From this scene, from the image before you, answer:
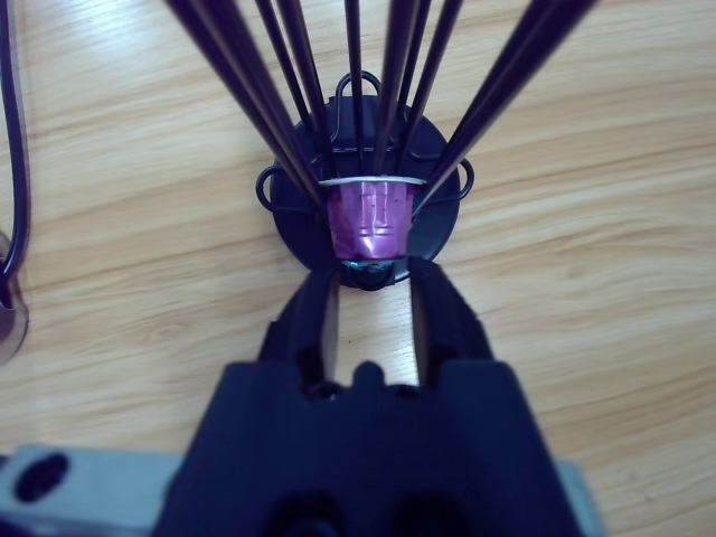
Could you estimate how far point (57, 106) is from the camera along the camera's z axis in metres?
0.194

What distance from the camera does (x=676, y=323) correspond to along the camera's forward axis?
0.206 meters

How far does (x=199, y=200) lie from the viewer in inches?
7.79

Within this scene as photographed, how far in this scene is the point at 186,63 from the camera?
0.641 feet

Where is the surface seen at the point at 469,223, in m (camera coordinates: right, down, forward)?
(0.062, -0.037, 0.202)

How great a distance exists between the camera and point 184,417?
0.201 meters

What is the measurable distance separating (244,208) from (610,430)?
26.5 cm

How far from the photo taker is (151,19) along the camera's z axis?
0.194 m

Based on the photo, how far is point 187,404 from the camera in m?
0.201

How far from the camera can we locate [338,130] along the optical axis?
0.614ft

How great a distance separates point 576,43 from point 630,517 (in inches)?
11.94

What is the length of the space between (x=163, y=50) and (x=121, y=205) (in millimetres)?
96

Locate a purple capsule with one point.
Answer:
(375, 218)

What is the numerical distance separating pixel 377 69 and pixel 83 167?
7.30 inches

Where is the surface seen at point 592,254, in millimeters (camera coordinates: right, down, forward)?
(138, -18, 204)
